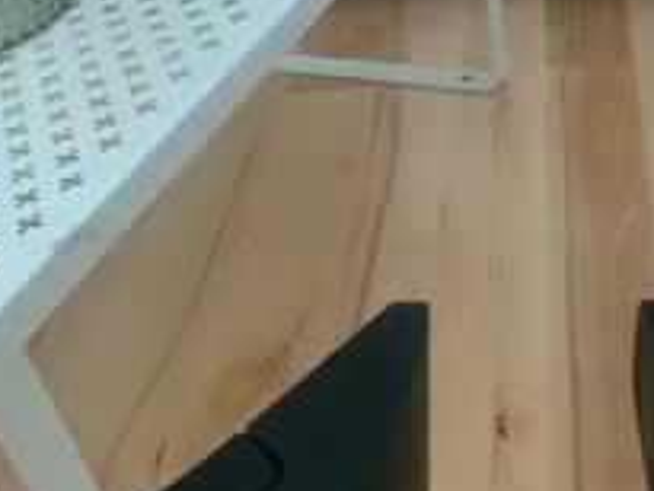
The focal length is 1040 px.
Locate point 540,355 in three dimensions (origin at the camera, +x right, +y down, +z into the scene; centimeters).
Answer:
(7.6, 3.9, 36.5)

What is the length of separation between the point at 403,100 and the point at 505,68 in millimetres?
53

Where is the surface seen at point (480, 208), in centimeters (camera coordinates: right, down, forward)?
(6.5, -1.6, 43.3)

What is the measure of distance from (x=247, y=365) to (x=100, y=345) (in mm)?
64

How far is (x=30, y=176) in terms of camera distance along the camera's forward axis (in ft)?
0.869

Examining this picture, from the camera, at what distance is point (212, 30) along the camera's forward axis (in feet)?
1.005

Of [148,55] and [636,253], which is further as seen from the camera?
[636,253]

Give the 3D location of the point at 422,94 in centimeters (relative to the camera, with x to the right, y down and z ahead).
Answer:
(4.8, -7.5, 50.7)

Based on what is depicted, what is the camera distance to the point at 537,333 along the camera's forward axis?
1.222ft

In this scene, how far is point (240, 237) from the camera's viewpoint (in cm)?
45.2

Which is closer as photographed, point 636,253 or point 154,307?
point 636,253

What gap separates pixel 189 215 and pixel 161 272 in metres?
0.038

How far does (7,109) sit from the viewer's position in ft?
0.965

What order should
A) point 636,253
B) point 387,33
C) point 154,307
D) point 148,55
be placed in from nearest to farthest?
point 148,55
point 636,253
point 154,307
point 387,33

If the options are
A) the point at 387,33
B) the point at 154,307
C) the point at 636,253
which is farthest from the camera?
the point at 387,33

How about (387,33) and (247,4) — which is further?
(387,33)

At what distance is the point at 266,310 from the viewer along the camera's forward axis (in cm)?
41.4

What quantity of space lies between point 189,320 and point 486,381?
0.411ft

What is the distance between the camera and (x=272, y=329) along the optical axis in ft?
1.329

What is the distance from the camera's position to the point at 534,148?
455 millimetres

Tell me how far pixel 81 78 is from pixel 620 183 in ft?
0.757

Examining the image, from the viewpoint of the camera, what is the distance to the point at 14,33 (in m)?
0.323

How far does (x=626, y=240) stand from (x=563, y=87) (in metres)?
0.114
